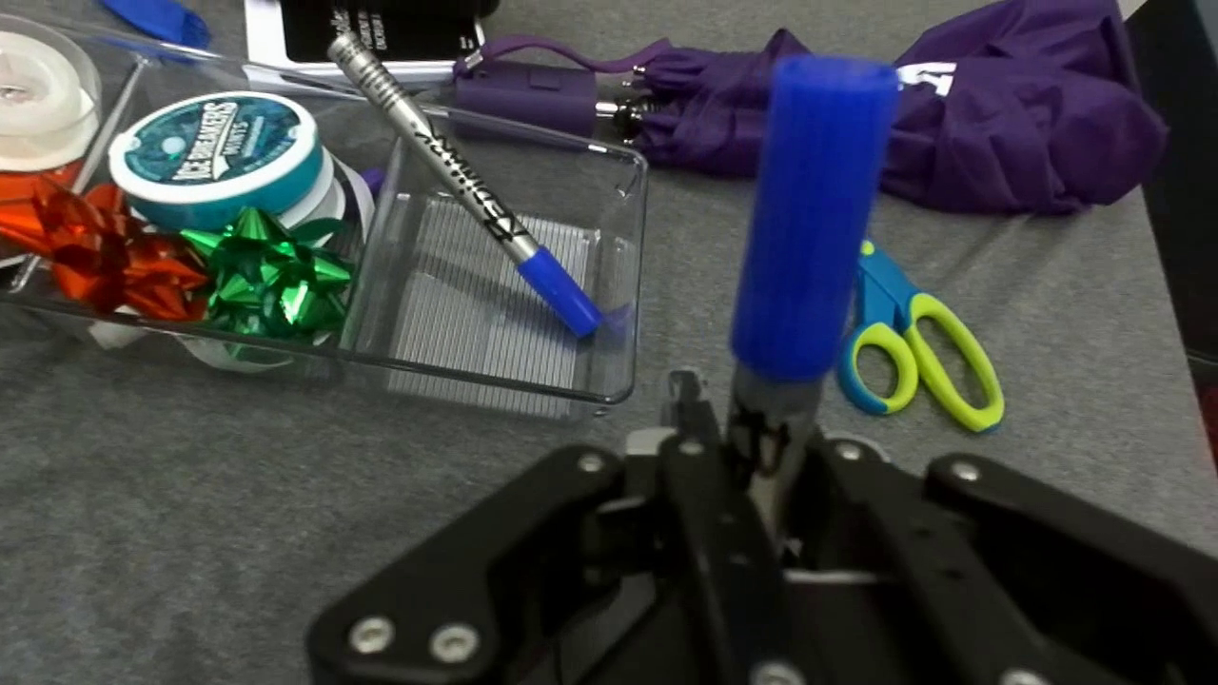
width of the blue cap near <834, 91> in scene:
18 millimeters.
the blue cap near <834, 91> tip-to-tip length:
54 millimeters.
